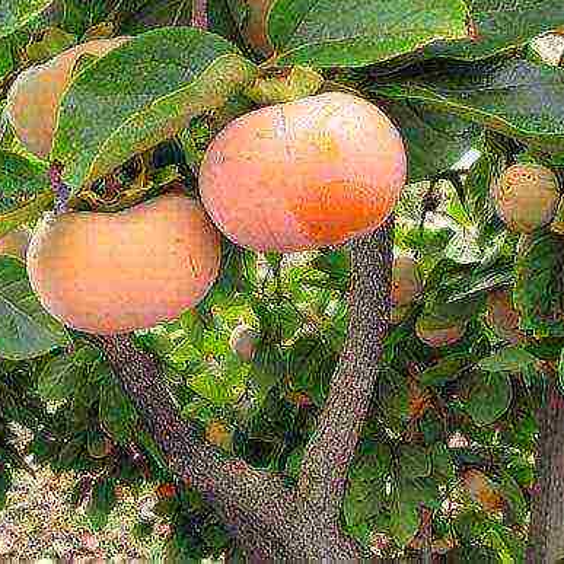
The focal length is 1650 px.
distance camera to the green leaf seen at (x=143, y=98): 0.578 m
the persimmon fruit seen at (x=303, y=174) max extent: 0.074 m
depth at the persimmon fruit seen at (x=303, y=174): 0.583 m
